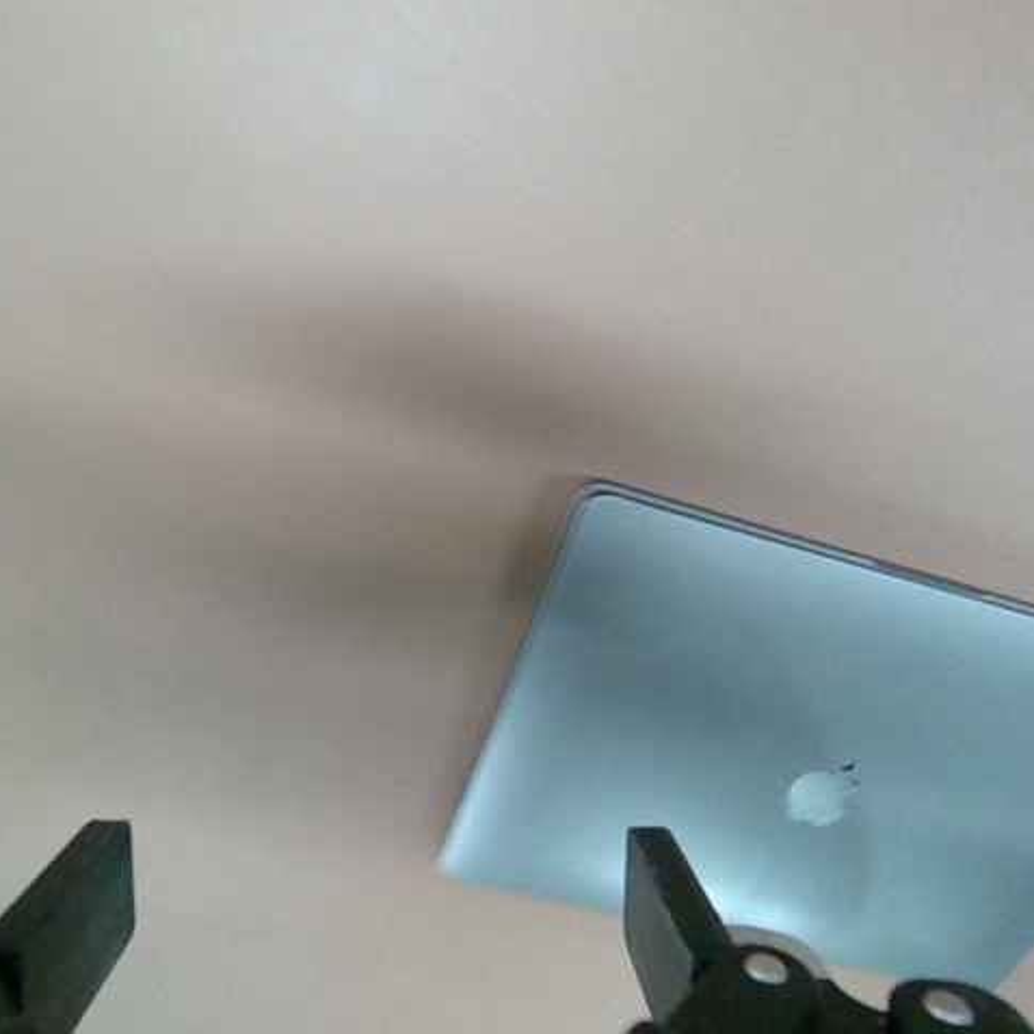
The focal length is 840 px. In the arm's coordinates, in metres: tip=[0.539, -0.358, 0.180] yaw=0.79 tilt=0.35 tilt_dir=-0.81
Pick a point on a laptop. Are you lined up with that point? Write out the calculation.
Laptop: pixel (872, 747)
Going straight down, the gripper lands at: (410, 483)
Gap right in the image: about 0.202 m
Gap up in the image: about -0.128 m
Image right, in the arm's axes = (cos(yaw), sin(yaw)) = (cos(0.79), sin(0.79)) = (0.704, 0.710)
Image up, in the arm's axes = (-sin(yaw), cos(yaw)) = (-0.710, 0.704)
Move = gap right * image right + gap up * image up = 0.202 * (0.704, 0.710) + (-0.128) * (-0.710, 0.704) = (0.233, 0.053) m
Goal = tip + move = (0.539, -0.358) + (0.233, 0.053) = (0.772, -0.305) m
Distance to move = sqrt(0.233^2 + 0.053^2) = 0.239 m
Lined up (within 0.02 m)? 0.239 >= 0.02, so no
